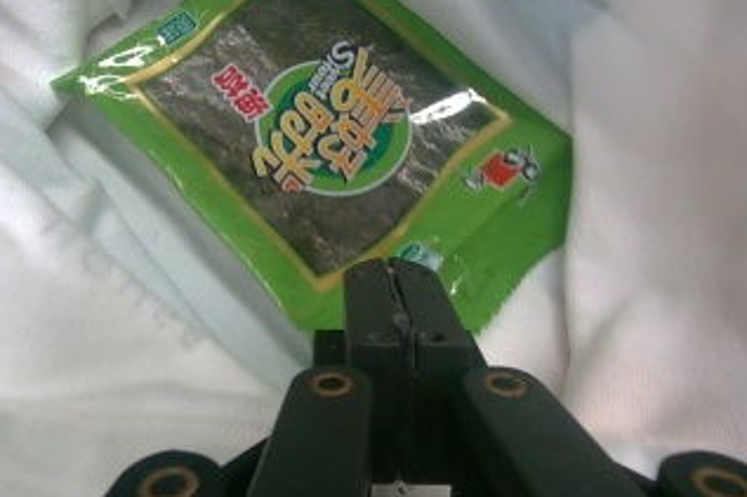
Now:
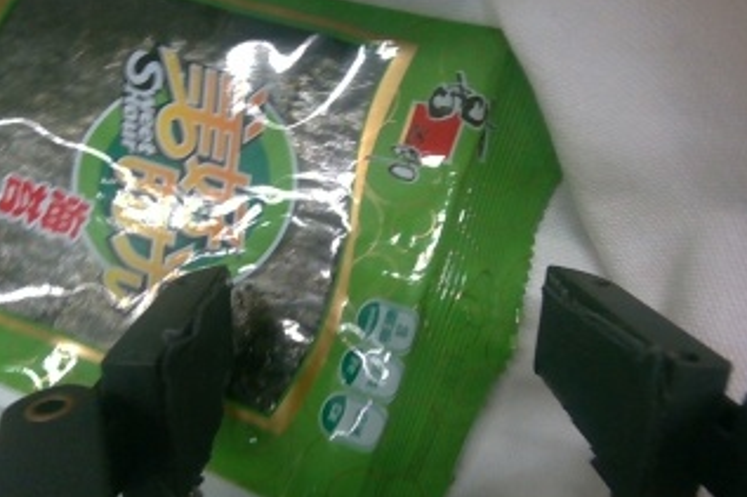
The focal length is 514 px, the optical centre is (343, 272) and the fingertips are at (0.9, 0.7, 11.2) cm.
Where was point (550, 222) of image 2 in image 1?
[538, 273]
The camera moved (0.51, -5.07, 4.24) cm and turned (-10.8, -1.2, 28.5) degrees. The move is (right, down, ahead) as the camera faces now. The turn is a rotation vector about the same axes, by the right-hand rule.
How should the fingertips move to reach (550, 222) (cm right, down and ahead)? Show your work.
Same point in image 1: (538, 273)
Lens distortion: small
Without the rotation = (538, 273) rotated by (10.8, 1.2, -28.5) degrees = (509, 78)
Disparity in y = 78 − 222 = -144 px
Pixels from centre = 78 − 272 = -194 px
Depth = (focal length × move down − pixels from centre × move ahead) ÷ disparity = (514 × (-5.07) − (-194) × 4.24) ÷ (-144) = (-2605.98 − (-822.56)) ÷ (-144) = -1783.42 ÷ (-144) = 12.4 cm
Right of the camera = (x − centre x) × depth ÷ focal length = (550 − 343) × 12.4 ÷ 514 = 5.0 cm
Down from the camera = (y − centre y) × depth ÷ focal length = (222 − 272) × 12.4 ÷ 514 = -1.2 cm
From the fingertips = (right, down, depth) − fingertips = (5.0, -1.2, 12.4) − (0.9, 0.7, 11.2) = (4.1, -1.9, 1.2) cm
Between the fingers? no
